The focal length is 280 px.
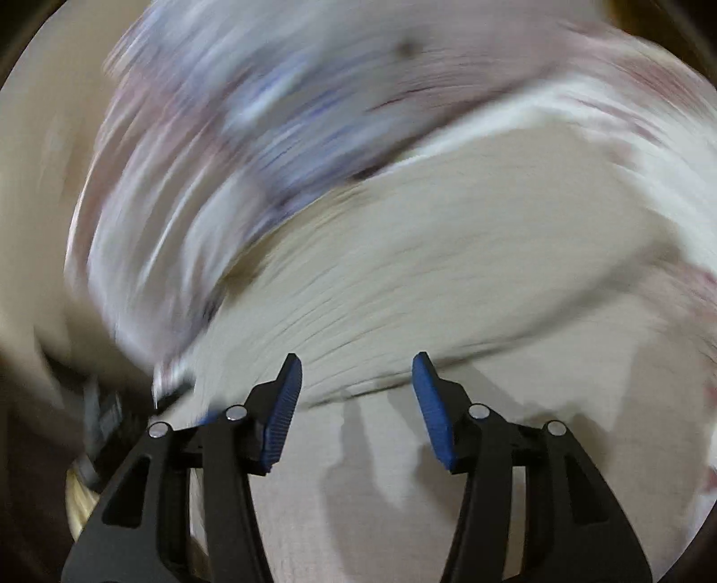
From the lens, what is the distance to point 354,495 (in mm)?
123

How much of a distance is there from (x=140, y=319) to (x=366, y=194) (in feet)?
1.386

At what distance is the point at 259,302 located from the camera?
0.932 feet

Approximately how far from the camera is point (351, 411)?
15.3 centimetres

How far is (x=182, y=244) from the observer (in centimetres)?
29.1

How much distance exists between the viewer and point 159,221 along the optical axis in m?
0.264

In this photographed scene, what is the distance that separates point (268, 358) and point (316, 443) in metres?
0.099

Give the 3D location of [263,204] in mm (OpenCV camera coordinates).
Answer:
(-106, -100, 284)

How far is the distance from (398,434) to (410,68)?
27.3cm

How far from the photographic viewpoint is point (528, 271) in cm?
11.8

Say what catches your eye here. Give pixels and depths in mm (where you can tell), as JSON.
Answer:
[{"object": "floral bedsheet", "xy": [650, 148]}, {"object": "sweater", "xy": [448, 292], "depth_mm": 145}]

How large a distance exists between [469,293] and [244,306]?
257 mm

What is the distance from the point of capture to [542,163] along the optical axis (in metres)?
0.135

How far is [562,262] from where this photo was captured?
0.107 m

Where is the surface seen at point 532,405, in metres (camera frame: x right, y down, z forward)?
(0.073, 0.047, 0.091)

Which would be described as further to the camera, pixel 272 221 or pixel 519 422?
pixel 272 221

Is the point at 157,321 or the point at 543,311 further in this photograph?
the point at 157,321

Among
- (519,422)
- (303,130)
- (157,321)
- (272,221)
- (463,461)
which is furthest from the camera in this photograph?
(157,321)
